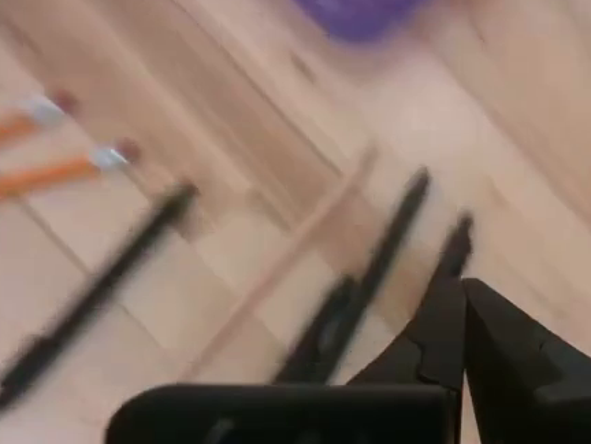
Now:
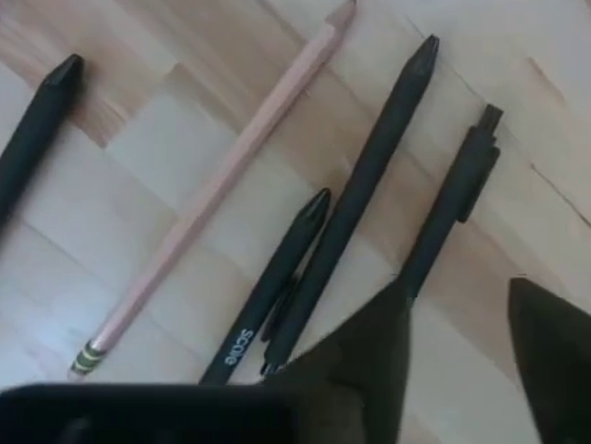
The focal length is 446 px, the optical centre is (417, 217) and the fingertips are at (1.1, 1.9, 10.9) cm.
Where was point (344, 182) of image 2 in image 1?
[362, 269]
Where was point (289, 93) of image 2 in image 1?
[327, 209]
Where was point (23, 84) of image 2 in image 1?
[145, 200]
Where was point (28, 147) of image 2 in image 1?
[137, 241]
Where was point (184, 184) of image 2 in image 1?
[244, 271]
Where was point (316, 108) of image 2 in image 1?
[345, 218]
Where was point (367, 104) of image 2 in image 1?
[381, 215]
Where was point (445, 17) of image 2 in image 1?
[432, 155]
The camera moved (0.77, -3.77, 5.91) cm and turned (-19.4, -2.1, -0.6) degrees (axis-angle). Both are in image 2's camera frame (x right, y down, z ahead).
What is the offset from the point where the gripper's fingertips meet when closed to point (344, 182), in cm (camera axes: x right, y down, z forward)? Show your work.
In image 1: (362, 269)
Lens distortion: small
With the camera's turn undone = (362, 269) rotated by (19.4, 2.1, 0.6) degrees = (378, 116)
Disparity in y = 116 - 182 = -66 px
Pixels from centre = 116 - 217 = -101 px
Depth = (focal length × move down - pixels from centre × move ahead) / disparity = (446 × (-3.77) - (-101) × 5.91) / (-66) = (-1681.42 - (-596.91)) / (-66) = -1084.51 / (-66) = 16.4 cm
Right of the camera = (x - centre x) × depth / focal length = (344 - 417) × 16.4 / 446 = -2.7 cm
Down from the camera = (y - centre y) × depth / focal length = (182 - 217) × 16.4 / 446 = -1.3 cm
From the fingertips = (right, down, depth) - fingertips = (-2.7, -1.3, 16.4) - (1.1, 1.9, 10.9) = (-3.8, -3.2, 5.5) cm
If I closed now, would that point be between the fingertips? no
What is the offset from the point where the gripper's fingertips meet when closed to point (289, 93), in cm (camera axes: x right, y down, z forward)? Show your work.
In image 1: (327, 209)
Lens distortion: small
With the camera's turn undone = (327, 209) rotated by (19.4, 2.1, 0.6) degrees = (340, 51)
Disparity in x = 340 - 289 = 51 px
Pixels from centre = 340 - 417 = -77 px
Depth = (focal length × move right - pixels from centre × move ahead) / disparity = (446 × 0.77 - (-77) × 5.91) / 51 = (343.42 - (-455.07)) / 51 = 798.49 / 51 = 15.7 cm
Right of the camera = (x - centre x) × depth / focal length = (289 - 417) × 15.7 / 446 = -4.5 cm
Down from the camera = (y - centre y) × depth / focal length = (93 - 217) × 15.7 / 446 = -4.4 cm
From the fingertips = (right, down, depth) - fingertips = (-4.5, -4.4, 15.7) - (1.1, 1.9, 10.9) = (-5.6, -6.3, 4.8) cm
If I closed now, would that point be between the fingertips? no
